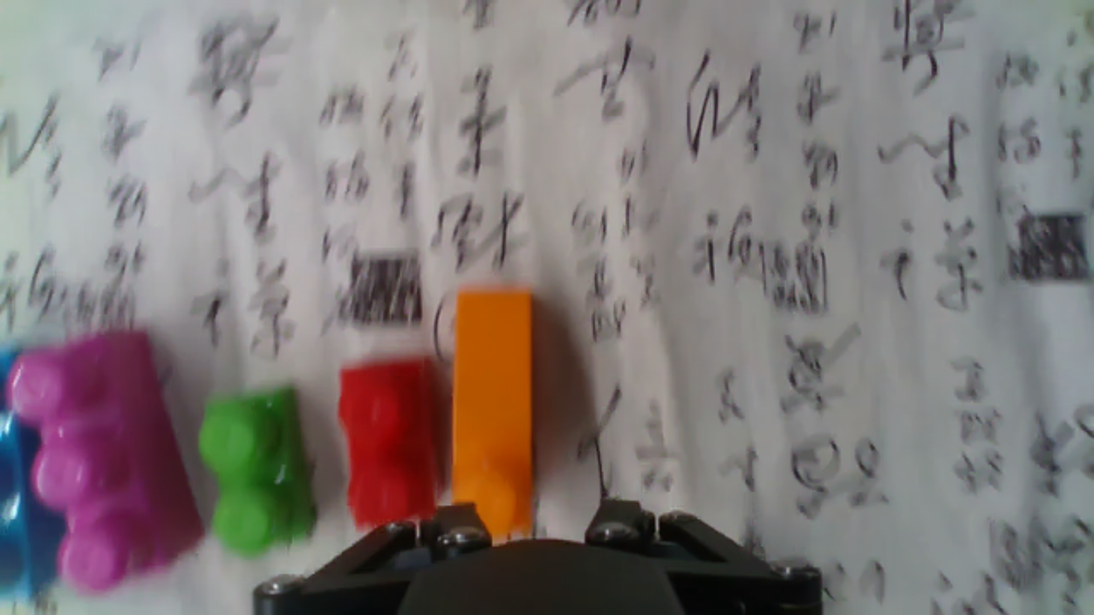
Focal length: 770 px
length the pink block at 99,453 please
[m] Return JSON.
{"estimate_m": 0.090}
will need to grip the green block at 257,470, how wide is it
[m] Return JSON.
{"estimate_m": 0.035}
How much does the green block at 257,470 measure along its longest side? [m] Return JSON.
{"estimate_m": 0.061}
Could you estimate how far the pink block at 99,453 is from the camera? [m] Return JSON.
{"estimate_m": 0.287}
